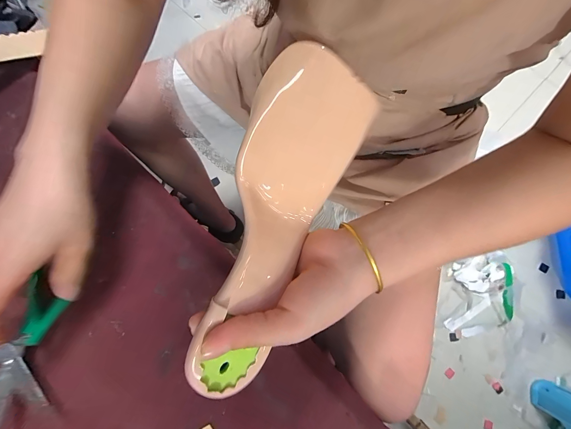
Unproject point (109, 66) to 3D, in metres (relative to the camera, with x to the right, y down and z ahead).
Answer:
(-0.155, -0.131, 0.237)

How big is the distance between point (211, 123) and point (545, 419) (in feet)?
4.190

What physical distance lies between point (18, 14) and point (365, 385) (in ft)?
2.077

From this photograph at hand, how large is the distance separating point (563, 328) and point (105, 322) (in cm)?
127.9

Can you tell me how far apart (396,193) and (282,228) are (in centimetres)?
19.2

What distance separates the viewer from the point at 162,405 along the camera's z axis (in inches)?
10.49

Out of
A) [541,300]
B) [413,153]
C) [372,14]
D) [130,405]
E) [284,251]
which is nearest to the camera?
[372,14]

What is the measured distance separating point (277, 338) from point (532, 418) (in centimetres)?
115.9

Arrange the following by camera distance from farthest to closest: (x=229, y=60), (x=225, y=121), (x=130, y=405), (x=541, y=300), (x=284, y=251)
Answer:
1. (x=541, y=300)
2. (x=225, y=121)
3. (x=229, y=60)
4. (x=130, y=405)
5. (x=284, y=251)

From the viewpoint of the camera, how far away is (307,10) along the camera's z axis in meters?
0.180

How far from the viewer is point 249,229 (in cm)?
19.3

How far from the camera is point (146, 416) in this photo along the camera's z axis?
0.263 meters

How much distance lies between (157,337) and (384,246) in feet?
0.811

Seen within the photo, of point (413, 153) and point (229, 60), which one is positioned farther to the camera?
point (229, 60)

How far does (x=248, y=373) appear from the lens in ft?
0.599

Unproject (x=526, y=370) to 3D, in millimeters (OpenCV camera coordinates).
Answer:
(779, 506, 869)

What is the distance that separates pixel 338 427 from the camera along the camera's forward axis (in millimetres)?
257

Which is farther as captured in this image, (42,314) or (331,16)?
(42,314)

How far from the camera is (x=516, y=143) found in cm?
22.5

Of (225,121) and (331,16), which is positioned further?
(225,121)

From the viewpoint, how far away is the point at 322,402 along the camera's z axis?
264 mm

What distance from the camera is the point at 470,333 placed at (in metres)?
0.914

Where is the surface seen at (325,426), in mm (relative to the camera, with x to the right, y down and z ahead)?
(39, 204, 258)
